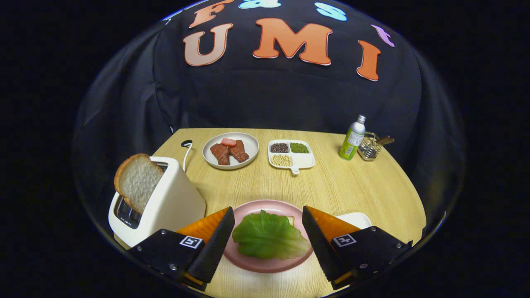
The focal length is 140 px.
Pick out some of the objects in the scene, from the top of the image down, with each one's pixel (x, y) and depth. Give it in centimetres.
1. green spray bottle: [355, 135], 41.3 cm
2. white round plate: [251, 145], 51.1 cm
3. metal wire basket: [368, 150], 46.1 cm
4. brown meat piece: [237, 151], 46.2 cm
5. brown meat piece: [221, 152], 43.5 cm
6. white divided dish: [299, 161], 44.9 cm
7. white divided dish: [359, 219], 25.5 cm

